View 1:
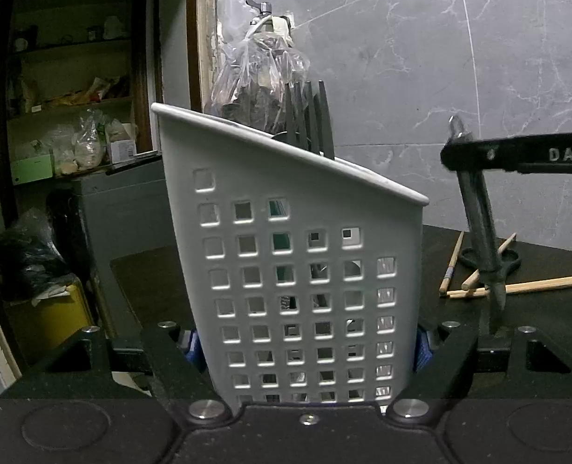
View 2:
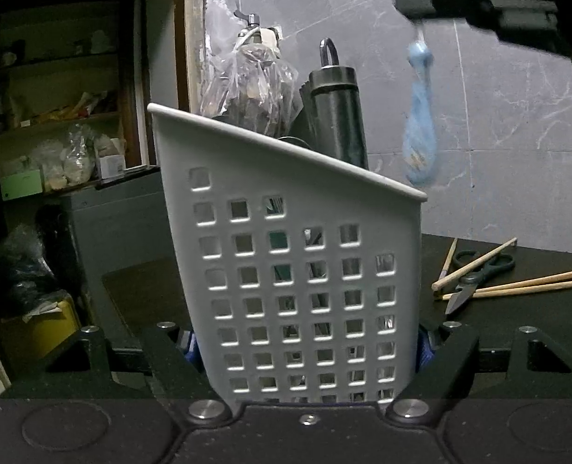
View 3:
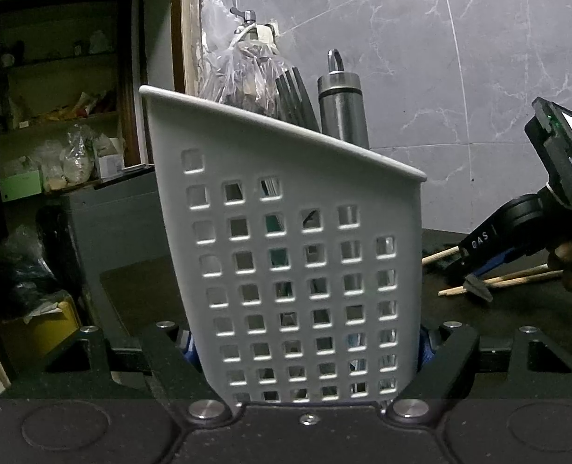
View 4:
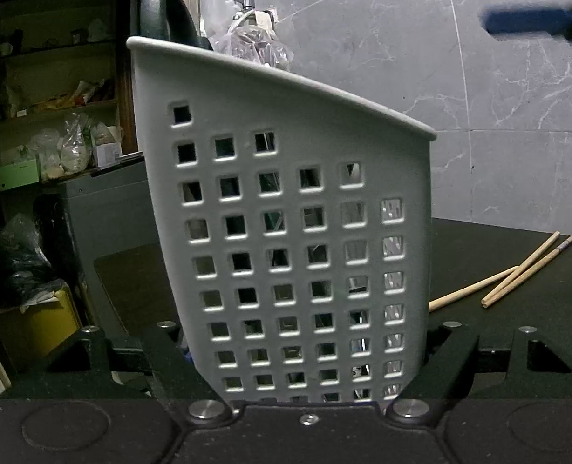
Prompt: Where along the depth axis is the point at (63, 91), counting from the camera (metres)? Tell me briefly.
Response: I'd say 1.571 meters.

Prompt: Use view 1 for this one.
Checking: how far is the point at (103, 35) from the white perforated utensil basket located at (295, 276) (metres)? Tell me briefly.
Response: About 2.173 meters apart.

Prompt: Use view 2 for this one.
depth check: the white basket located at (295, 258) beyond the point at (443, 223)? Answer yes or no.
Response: No

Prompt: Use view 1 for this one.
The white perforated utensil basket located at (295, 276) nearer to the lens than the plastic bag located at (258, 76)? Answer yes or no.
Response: Yes

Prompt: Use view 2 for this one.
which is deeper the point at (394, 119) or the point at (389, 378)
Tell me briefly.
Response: The point at (394, 119) is further away.

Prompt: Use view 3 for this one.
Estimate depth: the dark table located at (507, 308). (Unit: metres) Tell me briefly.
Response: It's about 0.264 meters away.

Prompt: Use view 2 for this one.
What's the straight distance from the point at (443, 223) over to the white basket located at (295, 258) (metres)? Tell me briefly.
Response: 0.519 meters or so.

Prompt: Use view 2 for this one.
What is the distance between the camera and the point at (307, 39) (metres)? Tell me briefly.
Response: Depth: 0.685 meters.

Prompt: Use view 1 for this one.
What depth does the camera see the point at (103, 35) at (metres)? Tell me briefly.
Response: Around 1.595 meters.

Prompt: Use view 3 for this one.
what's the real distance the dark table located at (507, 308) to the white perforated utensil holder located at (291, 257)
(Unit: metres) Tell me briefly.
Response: The distance is about 0.268 meters.

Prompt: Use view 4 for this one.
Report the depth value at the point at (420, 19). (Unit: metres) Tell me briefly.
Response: Depth: 0.464 meters.

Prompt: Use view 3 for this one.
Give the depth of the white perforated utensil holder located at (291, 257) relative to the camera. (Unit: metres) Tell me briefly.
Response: 0.094 meters from the camera.

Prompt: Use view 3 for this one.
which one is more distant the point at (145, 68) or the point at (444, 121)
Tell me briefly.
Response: It would be the point at (145, 68).

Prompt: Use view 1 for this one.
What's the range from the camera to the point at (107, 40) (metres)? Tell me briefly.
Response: Estimated at 1.599 meters.

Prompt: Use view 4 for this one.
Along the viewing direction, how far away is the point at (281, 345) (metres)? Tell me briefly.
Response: The point at (281, 345) sits about 0.098 meters away.

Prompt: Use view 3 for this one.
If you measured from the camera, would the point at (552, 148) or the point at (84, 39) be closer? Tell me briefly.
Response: Looks like the point at (552, 148).

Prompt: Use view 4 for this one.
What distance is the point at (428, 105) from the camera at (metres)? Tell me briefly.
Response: 0.506 meters, roughly.

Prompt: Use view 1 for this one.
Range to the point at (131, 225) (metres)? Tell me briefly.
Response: Approximately 1.119 meters.

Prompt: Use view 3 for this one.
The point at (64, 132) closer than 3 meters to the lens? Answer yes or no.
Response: Yes

